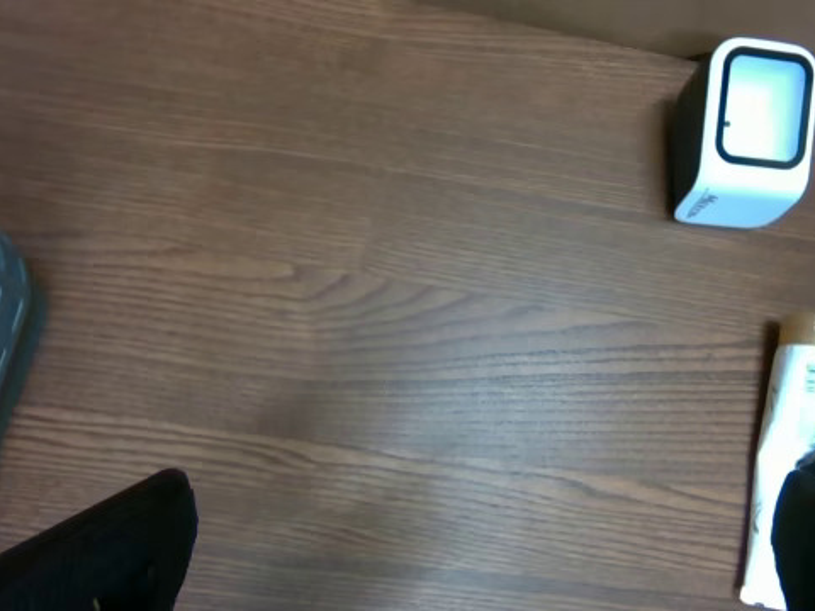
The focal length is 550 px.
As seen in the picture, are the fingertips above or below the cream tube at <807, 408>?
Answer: below
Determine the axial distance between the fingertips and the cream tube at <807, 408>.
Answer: 25.6 cm
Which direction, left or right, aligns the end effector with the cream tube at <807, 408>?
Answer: right
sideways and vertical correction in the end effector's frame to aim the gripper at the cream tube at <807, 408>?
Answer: 24.0 cm right, 17.0 cm down
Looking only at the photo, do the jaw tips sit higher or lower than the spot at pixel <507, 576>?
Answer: higher
